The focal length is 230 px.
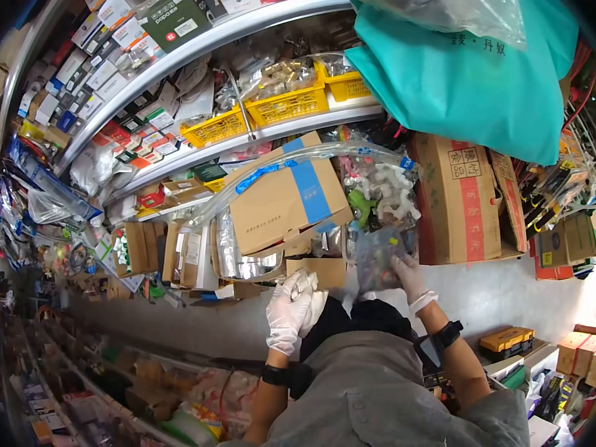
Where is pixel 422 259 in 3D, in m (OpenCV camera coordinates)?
(0.350, 0.099, 0.571)

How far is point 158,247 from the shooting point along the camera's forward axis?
4.006ft

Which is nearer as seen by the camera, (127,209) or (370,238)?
(370,238)

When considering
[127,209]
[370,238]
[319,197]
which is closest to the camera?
[370,238]

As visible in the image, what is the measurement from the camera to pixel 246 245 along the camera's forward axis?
65.7 cm

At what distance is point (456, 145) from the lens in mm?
390

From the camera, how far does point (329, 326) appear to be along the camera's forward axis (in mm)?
1158

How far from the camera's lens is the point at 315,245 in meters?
0.763

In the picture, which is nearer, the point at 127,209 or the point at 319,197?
the point at 319,197

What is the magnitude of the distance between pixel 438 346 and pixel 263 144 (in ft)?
2.520

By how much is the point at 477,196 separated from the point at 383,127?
401mm

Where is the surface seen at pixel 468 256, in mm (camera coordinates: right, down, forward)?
(327, 61, 347)

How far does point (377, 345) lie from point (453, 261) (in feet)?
0.716

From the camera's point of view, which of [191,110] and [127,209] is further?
[127,209]

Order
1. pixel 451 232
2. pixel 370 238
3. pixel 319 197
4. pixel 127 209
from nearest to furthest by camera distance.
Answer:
1. pixel 451 232
2. pixel 370 238
3. pixel 319 197
4. pixel 127 209

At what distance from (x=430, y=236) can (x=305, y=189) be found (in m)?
0.360

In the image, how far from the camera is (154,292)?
1580 millimetres

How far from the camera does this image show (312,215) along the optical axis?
1.988ft

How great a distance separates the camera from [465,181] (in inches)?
14.56

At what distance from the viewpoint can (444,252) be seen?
40.0cm

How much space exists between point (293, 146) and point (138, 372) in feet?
5.149

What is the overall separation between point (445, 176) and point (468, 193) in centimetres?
6.4

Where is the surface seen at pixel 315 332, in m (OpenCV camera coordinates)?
(0.098, 0.601, 1.158)
